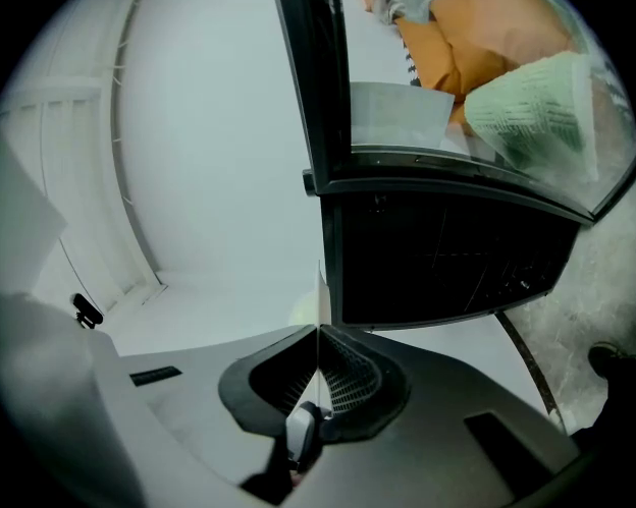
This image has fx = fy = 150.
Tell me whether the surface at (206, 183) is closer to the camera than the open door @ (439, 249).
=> nope
